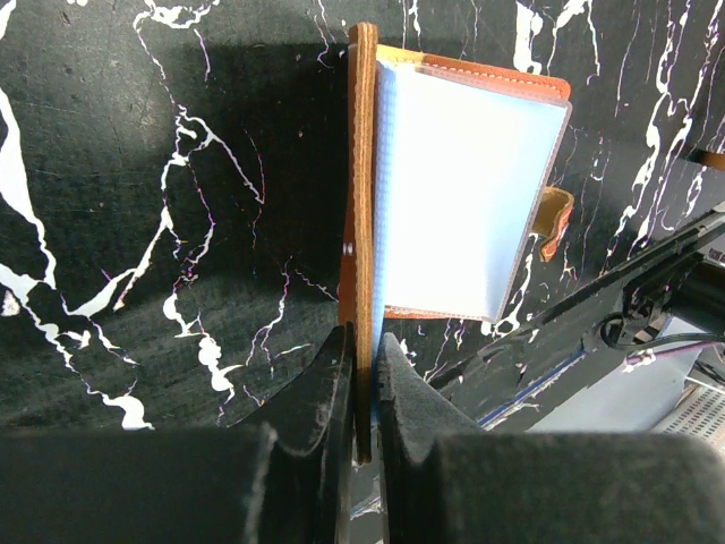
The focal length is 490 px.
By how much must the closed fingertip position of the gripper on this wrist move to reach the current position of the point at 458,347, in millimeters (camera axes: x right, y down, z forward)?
(57, 26, 142)

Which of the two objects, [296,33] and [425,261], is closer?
[296,33]

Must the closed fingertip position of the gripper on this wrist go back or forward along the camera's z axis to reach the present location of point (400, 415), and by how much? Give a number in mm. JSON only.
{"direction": "back", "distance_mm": 69}

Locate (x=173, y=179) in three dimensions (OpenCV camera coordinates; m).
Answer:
(-0.057, -0.028, 0.149)

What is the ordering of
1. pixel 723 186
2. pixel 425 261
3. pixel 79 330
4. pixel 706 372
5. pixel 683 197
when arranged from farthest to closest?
pixel 706 372, pixel 723 186, pixel 683 197, pixel 425 261, pixel 79 330

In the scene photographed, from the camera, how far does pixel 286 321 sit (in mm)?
201

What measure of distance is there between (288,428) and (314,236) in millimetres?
122

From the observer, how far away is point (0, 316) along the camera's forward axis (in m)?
0.137

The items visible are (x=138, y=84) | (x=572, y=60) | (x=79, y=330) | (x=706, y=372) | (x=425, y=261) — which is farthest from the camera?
(x=706, y=372)

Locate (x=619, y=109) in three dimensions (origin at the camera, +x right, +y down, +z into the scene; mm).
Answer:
(149, -94, 280)

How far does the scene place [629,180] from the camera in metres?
0.328

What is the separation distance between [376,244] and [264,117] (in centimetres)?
7.2

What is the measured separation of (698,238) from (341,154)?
1.432 ft

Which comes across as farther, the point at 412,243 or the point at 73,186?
the point at 412,243

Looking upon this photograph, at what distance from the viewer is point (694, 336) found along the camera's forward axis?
0.431 m

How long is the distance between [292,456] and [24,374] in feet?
0.467

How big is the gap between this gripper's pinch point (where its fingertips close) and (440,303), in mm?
54

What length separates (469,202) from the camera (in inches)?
6.38

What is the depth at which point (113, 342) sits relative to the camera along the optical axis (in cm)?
16.1

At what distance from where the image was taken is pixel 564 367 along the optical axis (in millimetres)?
411

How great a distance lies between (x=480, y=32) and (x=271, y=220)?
11.2 centimetres

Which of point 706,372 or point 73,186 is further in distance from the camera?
point 706,372

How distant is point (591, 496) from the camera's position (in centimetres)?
3.0

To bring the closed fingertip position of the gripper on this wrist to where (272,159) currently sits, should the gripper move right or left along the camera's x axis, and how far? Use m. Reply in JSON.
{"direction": "left", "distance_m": 0.031}

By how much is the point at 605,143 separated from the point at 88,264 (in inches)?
10.90

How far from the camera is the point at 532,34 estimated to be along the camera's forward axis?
21.1 centimetres

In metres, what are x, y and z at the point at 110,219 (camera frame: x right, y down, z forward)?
(-0.073, -0.015, 0.143)
